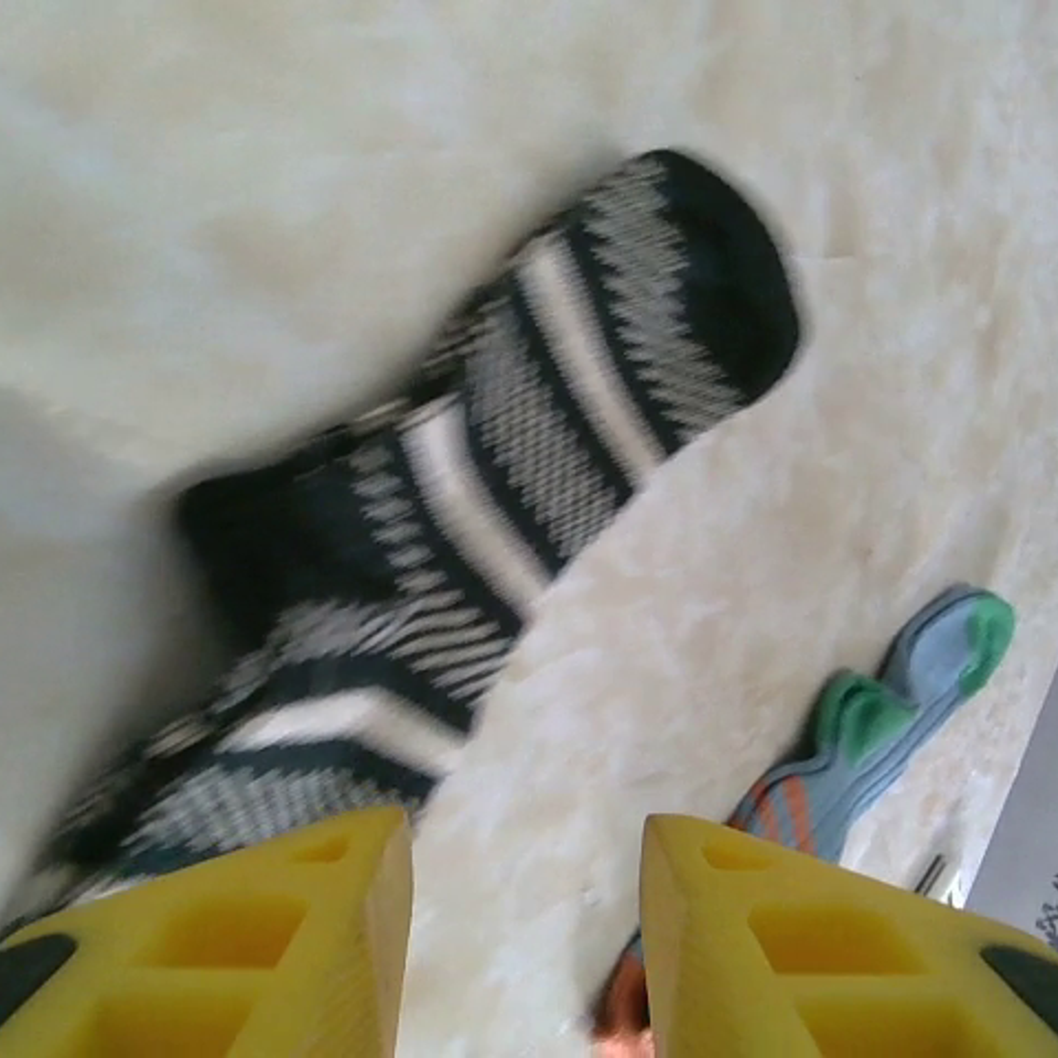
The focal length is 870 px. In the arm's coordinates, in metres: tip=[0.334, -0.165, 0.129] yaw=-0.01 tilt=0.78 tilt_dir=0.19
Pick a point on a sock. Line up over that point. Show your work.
Sock: pixel (375, 563)
Going straight down, the gripper lands at: (134, 581)
Gap right in the picture ≈ 0.046 m
Gap up in the picture ≈ -0.004 m
Picture right, in the arm's axes = (cos(yaw), sin(yaw)) = (cos(-0.01), sin(-0.01)) = (1.000, -0.010)
Picture up, in the arm's axes = (-sin(yaw), cos(yaw)) = (0.010, 1.000)
Move = gap right × picture right + gap up × picture up = 0.046 × (1.000, -0.010) + (-0.004) × (0.010, 1.000) = (0.046, -0.004) m
Goal = tip + move = (0.334, -0.165) + (0.046, -0.004) = (0.380, -0.169) m
Distance to move = √(0.046² + (-0.004)²) = 0.046 m
Lined up already (within 0.02 m)? 0.046 ≥ 0.02, so no
